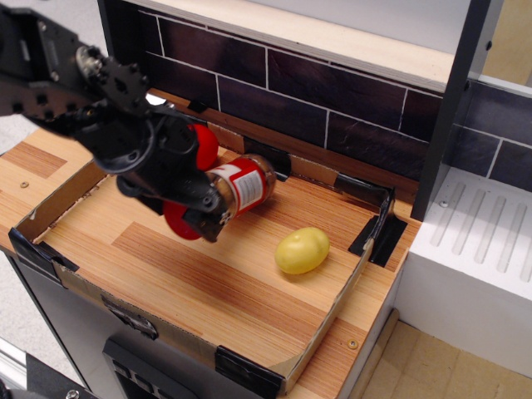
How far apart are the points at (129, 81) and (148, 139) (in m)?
0.036
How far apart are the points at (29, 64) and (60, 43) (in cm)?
2.1
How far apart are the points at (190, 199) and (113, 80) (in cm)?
9.6
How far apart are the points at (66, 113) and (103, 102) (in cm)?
2.2
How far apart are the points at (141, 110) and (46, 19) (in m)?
0.071
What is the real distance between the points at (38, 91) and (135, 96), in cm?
7.3
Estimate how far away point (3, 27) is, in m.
0.198
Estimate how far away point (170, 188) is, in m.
0.329
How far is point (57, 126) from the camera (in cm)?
26.9
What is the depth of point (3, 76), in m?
0.193
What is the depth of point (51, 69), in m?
0.213
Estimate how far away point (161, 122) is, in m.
0.298
